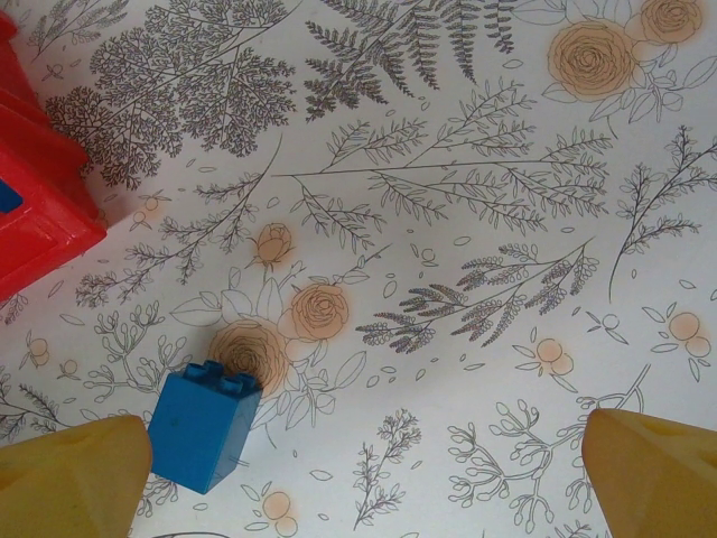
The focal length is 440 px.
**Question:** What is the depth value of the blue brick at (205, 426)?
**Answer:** 17.1 cm.

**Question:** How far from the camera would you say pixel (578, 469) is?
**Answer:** 18.4 cm.

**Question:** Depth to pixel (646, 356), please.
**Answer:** 18.6 cm.

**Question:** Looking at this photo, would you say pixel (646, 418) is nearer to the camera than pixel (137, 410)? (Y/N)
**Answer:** Y.

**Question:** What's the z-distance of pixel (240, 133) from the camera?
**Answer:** 21.9 cm.

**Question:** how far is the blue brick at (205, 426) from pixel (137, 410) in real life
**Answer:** 5.8 cm.

